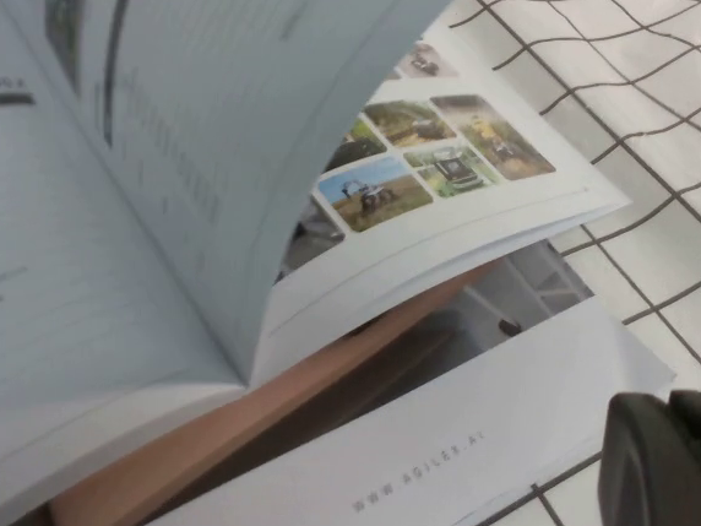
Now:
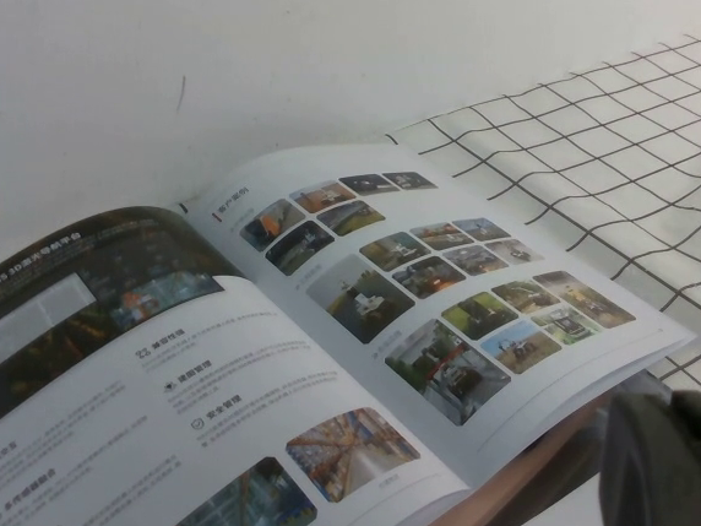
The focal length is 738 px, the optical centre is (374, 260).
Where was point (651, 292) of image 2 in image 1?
[585, 137]
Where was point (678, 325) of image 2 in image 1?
[610, 185]
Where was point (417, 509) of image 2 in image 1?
[155, 407]
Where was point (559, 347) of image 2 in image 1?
[430, 200]
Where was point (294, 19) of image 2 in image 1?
out of view
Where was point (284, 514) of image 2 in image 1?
out of view
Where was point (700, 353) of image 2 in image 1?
[627, 225]
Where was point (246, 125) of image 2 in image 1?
out of view
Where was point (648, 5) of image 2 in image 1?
out of view
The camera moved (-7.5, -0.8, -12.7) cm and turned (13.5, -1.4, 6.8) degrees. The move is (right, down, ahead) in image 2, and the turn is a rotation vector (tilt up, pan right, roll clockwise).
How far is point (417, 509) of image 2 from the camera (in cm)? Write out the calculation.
Same point in image 1: (155, 407)
Lens distortion: small
Corrected for the turn = (155, 407) rotated by (-13.5, 1.4, -6.8) degrees = (188, 625)
Disparity in x = 188 − 417 = -229 px
Pixels from centre = 188 − 374 = -186 px
Depth = (focal length × move right − pixels from centre × move ahead) ÷ disparity = (738 × (-7.5) − (-186) × (-12.7)) ÷ (-229) = (-5535 − 2362.2) ÷ (-229) = -7897.2 ÷ (-229) = 34.5 cm
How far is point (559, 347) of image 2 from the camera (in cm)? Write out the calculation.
Same point in image 1: (430, 200)
Lens distortion: small
Corrected for the turn = (430, 200) rotated by (-13.5, 1.4, -6.8) degrees = (452, 367)
Disparity in x = 452 − 559 = -107 px
Pixels from centre = 452 − 374 = 78 px
Depth = (focal length × move right − pixels from centre × move ahead) ÷ disparity = (738 × (-7.5) − 78 × (-12.7)) ÷ (-107) = (-5535 − (-990.6)) ÷ (-107) = -4544.4 ÷ (-107) = 42.5 cm
